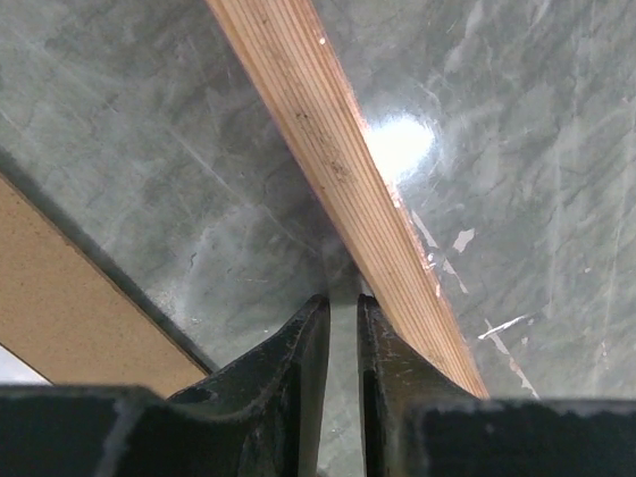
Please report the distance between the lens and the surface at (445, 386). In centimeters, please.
7.9
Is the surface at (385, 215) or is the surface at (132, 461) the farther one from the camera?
surface at (385, 215)
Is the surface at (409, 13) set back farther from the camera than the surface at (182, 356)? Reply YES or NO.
NO
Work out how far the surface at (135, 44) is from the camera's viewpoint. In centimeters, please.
10.8
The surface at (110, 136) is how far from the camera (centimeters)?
11.6
